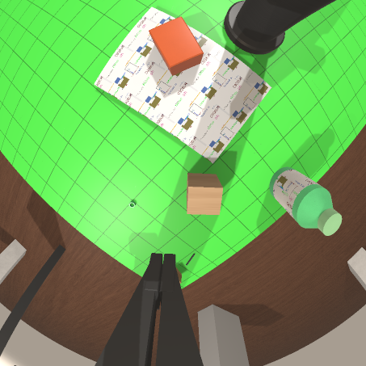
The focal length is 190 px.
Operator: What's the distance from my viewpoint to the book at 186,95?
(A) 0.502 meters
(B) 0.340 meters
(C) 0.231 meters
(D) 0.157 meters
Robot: C
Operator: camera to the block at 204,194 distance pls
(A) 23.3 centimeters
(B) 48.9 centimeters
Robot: A
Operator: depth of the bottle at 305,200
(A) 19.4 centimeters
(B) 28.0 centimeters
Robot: A
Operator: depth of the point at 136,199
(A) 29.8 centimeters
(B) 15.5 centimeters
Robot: A
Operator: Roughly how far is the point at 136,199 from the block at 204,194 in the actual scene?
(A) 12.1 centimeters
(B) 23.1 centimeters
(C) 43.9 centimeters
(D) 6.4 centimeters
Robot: A
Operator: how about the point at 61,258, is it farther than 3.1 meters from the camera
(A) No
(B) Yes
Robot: A
